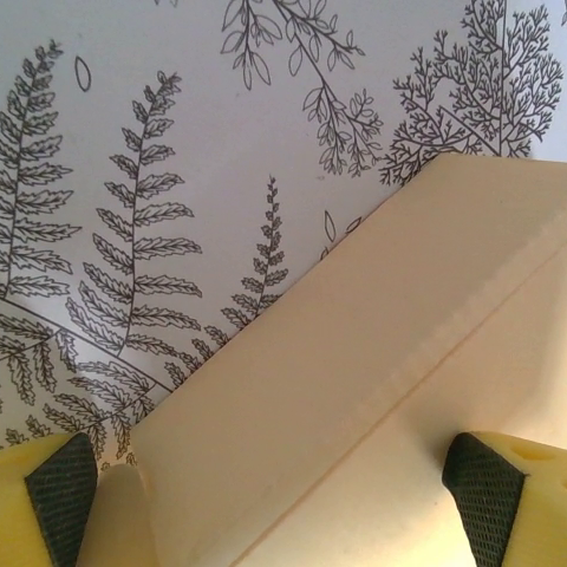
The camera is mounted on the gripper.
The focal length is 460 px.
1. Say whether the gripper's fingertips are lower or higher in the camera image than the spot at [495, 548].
In the camera image, the gripper's fingertips appear higher than the spot at [495, 548].
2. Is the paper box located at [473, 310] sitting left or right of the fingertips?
It's right for the paper box located at [473, 310].
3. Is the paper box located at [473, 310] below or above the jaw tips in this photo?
In the photo, the paper box located at [473, 310] is above the jaw tips.
